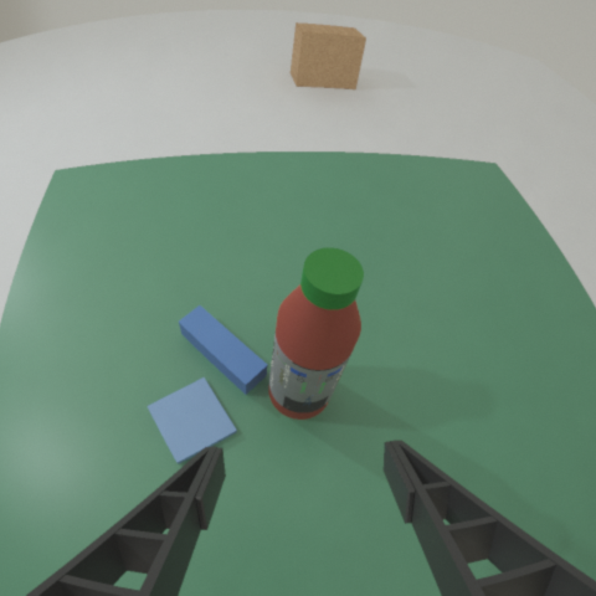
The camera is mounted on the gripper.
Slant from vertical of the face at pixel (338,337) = 22°
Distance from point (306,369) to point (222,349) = 98 mm
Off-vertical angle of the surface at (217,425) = 90°
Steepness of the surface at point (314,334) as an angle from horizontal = 68°
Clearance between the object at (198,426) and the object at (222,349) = 15 mm
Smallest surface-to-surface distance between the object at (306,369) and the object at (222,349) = 4 mm
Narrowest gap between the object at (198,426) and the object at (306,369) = 36 mm
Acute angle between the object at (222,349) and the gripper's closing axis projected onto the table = 43°
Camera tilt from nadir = 37°
